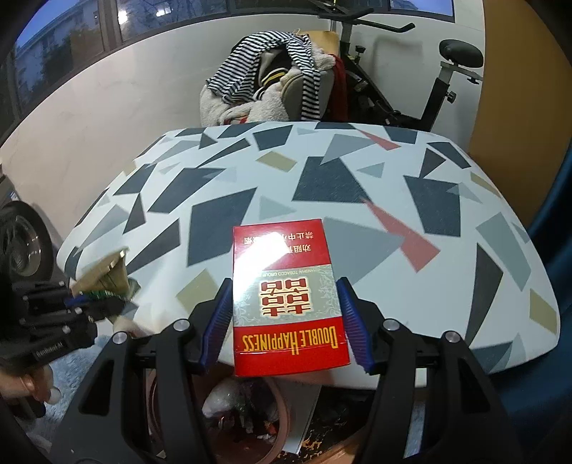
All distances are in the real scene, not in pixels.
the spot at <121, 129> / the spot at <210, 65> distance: 589 mm
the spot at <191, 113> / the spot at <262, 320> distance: 1258 mm
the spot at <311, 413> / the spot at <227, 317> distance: 528 mm
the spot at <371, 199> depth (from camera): 309 mm
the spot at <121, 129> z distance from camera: 825 mm
